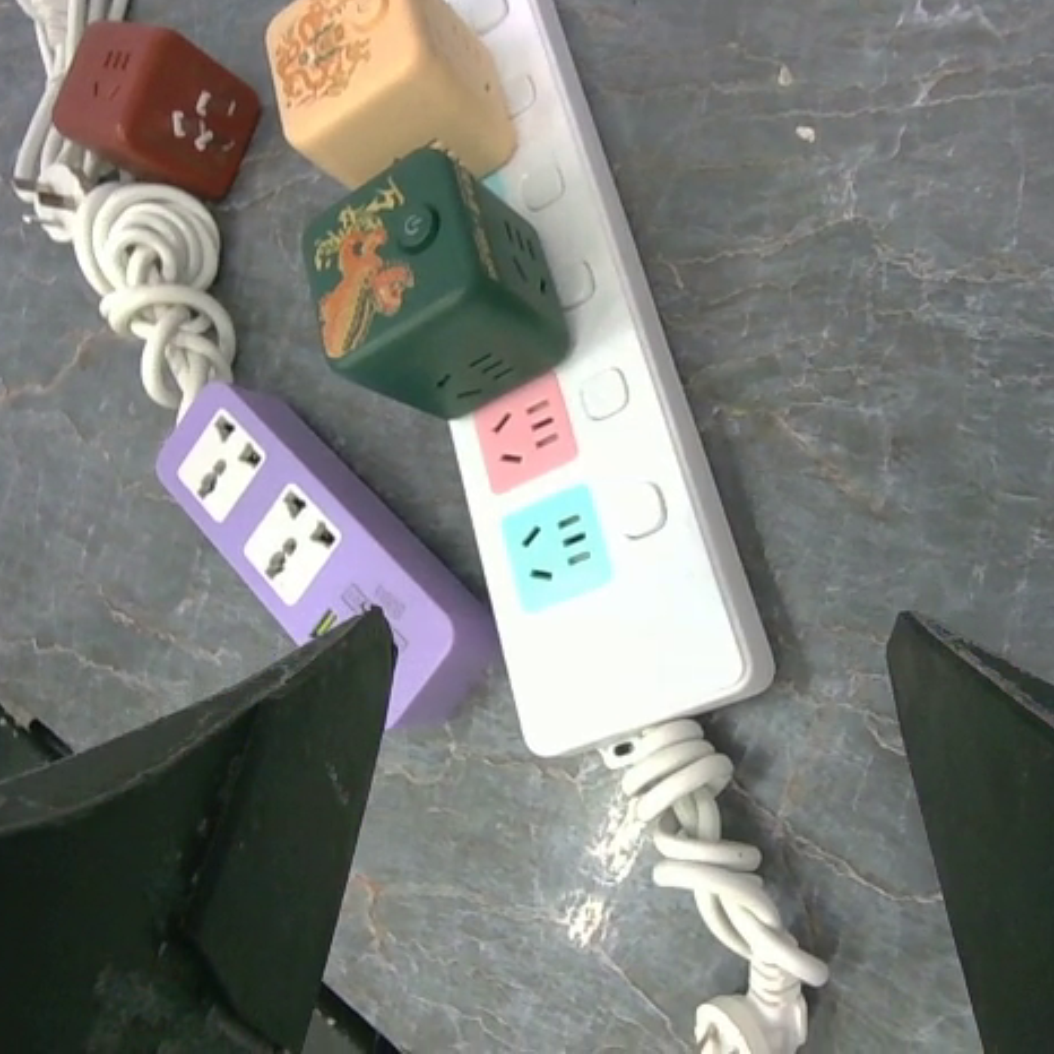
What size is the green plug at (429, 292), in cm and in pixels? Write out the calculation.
Real size ≈ 7.4 cm
Edge pixels: (370, 181), (487, 400)
Size in pixels = √((487 - 370)² + (400 - 181)²) = 248 px
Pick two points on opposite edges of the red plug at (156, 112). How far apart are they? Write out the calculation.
Real size ≈ 6.2 cm
Edge pixels: (130, 172), (188, 41)
Size in pixels = √((188 - 130)² + (172 - 41)²) = 143 px
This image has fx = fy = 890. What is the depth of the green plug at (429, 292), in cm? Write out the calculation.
Depth = focal length × real size / size in pixels = 890 × 7.4 / 248 = 26.6 cm
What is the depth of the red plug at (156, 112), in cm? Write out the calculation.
Depth = focal length × real size / size in pixels = 890 × 6.2 / 143 = 38.6 cm
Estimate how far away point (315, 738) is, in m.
0.117
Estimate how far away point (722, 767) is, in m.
0.258
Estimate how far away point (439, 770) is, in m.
0.319
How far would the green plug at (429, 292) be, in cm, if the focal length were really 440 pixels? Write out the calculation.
Depth = focal length × real size / size in pixels = 440 × 7.4 / 248 = 13.1 cm
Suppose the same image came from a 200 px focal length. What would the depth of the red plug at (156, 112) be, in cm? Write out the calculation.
Depth = focal length × real size / size in pixels = 200 × 6.2 / 143 = 8.7 cm
